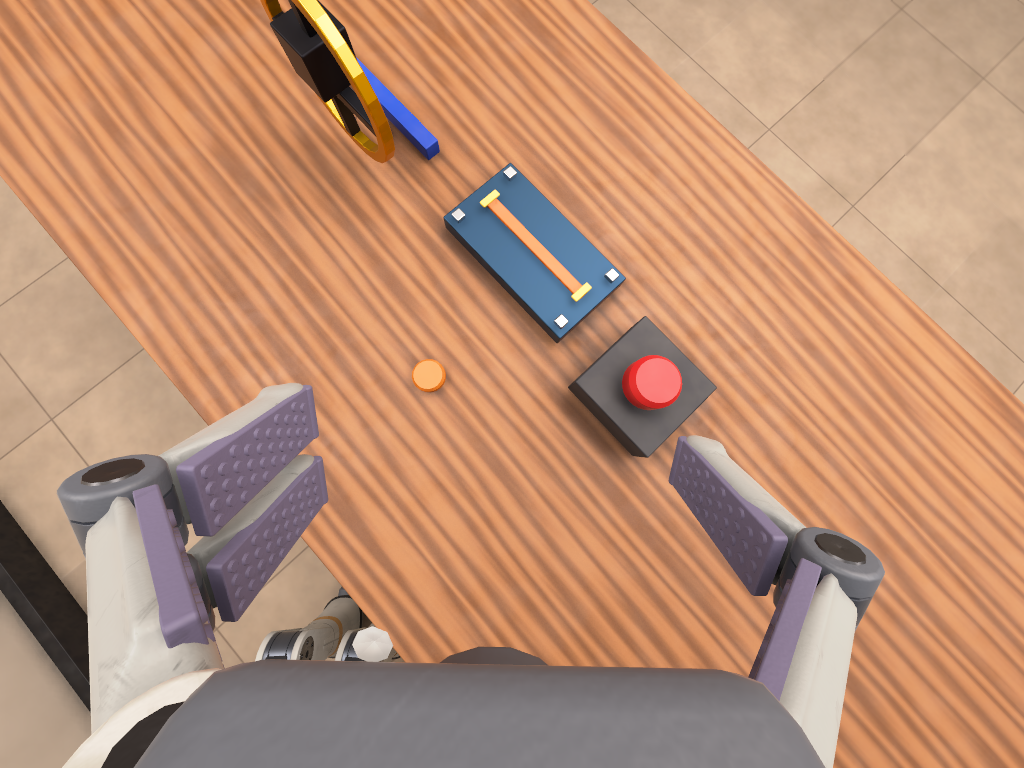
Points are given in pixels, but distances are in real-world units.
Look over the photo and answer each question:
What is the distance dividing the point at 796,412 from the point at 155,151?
36.51 inches

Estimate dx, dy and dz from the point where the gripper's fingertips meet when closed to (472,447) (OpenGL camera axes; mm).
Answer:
(-45, -56, -343)

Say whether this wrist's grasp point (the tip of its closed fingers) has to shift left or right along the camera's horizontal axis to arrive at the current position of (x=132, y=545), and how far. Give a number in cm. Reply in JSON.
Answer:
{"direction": "left", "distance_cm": 5.3}

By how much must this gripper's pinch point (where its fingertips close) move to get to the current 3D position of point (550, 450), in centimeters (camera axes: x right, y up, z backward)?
(5.3, -6.0, -34.6)

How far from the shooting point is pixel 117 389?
1.29 metres

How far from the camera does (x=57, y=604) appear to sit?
114.8cm

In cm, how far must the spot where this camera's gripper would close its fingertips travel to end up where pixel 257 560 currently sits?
7.3

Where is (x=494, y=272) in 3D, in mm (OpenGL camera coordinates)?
(-22, 143, -486)

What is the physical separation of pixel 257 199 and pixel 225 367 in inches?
9.10

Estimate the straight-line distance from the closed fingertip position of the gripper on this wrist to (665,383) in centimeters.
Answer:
32.9

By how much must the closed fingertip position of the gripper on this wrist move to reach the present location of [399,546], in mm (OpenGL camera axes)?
(-130, -171, -323)

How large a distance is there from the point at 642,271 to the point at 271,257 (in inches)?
19.51

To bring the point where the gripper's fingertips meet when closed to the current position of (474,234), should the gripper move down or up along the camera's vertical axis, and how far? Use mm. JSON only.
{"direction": "up", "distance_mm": 216}

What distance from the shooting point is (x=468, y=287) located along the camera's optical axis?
504 millimetres

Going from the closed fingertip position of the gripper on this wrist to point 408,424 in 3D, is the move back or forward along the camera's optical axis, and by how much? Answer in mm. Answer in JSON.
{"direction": "forward", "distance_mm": 344}

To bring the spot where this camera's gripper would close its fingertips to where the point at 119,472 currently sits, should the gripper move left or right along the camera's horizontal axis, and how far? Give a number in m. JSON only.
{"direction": "left", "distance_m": 0.070}

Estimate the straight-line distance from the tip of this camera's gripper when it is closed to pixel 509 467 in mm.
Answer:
350

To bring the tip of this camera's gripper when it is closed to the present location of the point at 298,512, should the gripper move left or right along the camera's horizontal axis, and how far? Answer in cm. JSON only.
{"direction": "left", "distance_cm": 6.1}

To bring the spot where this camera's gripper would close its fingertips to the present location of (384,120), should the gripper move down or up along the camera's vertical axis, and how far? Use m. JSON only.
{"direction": "up", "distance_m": 0.293}

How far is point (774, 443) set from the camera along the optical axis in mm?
488
